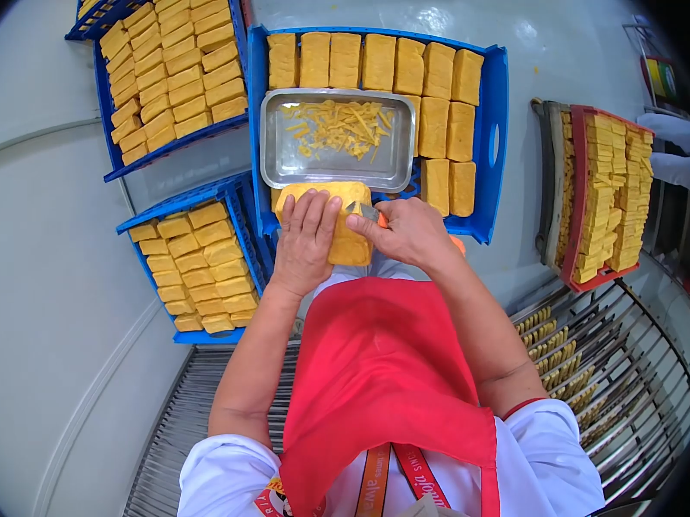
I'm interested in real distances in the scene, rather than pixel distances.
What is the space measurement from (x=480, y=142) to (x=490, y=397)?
570mm

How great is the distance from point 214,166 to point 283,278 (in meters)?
0.806

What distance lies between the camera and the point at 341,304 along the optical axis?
0.590 metres

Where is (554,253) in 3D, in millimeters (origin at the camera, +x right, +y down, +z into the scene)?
(961, -31, 933)

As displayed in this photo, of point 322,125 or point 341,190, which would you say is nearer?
point 341,190

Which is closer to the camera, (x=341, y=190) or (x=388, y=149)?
(x=341, y=190)

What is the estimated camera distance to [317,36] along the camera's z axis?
408 millimetres

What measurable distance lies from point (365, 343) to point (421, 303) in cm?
18.1

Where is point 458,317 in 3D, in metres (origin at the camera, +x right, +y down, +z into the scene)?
(0.143, 0.073, 0.306)

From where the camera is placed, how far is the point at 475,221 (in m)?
0.617

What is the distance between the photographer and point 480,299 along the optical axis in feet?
0.964

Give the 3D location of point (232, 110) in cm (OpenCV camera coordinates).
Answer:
(-32.7, -45.0, 65.1)

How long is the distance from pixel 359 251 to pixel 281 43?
1.532ft

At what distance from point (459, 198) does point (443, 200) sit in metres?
0.045

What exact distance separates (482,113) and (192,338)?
1251 millimetres

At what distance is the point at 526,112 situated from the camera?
2.597 ft

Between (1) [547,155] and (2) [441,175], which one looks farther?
(1) [547,155]

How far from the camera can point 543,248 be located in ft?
3.316

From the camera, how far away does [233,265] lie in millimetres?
800

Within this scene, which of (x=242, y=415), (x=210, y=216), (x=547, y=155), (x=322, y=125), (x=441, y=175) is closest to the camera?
(x=242, y=415)

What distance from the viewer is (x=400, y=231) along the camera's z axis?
1.044 ft

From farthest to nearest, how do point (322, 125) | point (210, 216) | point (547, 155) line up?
point (547, 155) > point (210, 216) > point (322, 125)

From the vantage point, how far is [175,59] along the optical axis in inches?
21.21
